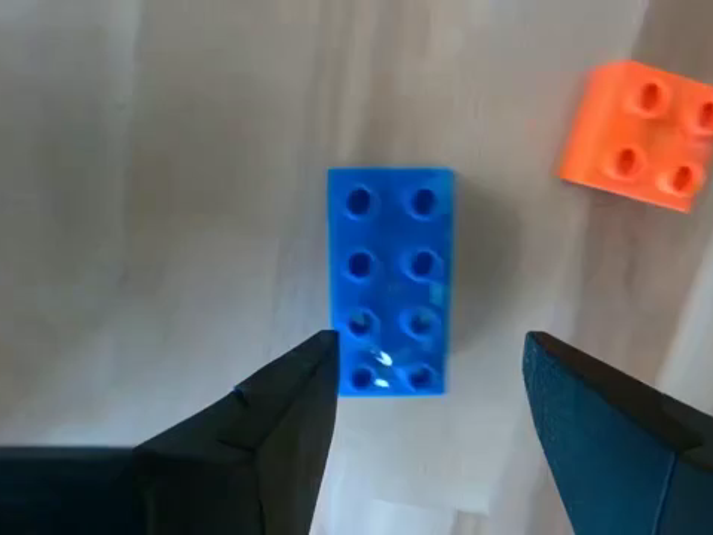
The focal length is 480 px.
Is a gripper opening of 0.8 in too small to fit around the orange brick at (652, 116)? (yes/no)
yes
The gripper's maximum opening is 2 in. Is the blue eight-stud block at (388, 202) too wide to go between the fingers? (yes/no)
no
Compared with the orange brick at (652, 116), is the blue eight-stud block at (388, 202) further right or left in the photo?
left
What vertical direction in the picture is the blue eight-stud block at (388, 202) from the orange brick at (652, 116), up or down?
down
